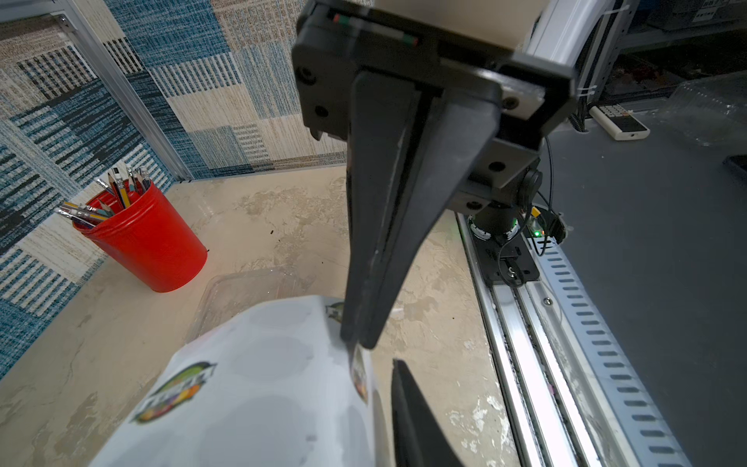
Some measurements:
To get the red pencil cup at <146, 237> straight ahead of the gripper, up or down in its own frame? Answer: Move the gripper down.
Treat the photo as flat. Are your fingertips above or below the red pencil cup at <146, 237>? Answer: The fingertips appear below the red pencil cup at <146, 237> in the photo.
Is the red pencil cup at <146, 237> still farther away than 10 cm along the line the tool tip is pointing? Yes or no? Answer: yes
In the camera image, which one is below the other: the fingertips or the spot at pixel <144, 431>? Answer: In the camera image, the spot at pixel <144, 431> is below the fingertips.
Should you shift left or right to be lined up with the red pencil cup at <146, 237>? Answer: Confirmed: left.
